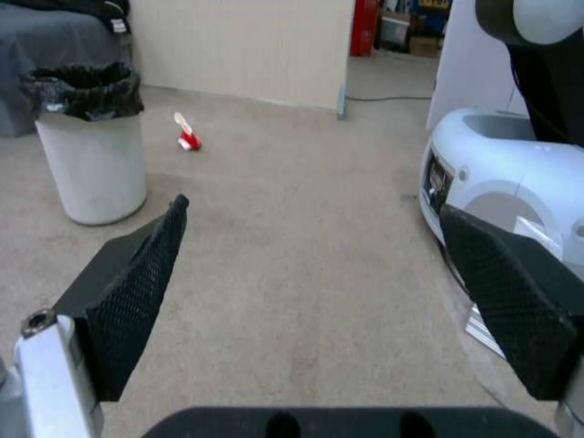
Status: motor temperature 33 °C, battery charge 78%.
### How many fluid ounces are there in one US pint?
16 fluid ounces

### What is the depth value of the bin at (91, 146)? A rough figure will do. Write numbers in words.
sixty-five centimetres

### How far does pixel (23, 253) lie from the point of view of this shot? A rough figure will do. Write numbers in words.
sixty-three centimetres

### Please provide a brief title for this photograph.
Robot gripper above an indoor floor

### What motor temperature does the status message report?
The reported motor temperature is 33 °C.

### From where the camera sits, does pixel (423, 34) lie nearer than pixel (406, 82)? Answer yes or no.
no

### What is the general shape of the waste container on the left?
Roughly cylindrical

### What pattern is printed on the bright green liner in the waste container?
The liner in the waste container is black rather than bright green.

